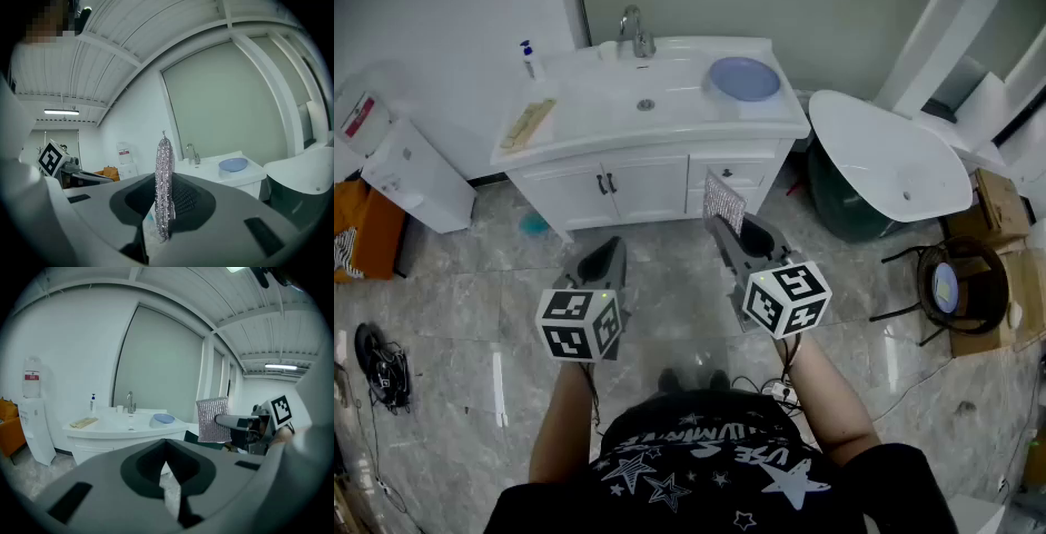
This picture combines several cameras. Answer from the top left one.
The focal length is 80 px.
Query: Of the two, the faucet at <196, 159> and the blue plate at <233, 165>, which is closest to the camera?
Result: the blue plate
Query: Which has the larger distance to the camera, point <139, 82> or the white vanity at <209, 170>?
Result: point <139, 82>
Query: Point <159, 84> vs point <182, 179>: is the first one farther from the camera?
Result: yes
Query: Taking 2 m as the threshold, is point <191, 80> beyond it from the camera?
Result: no
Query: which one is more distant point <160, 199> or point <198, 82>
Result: point <198, 82>
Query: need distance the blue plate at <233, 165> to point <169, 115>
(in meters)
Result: around 0.990 m
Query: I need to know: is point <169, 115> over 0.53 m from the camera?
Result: yes
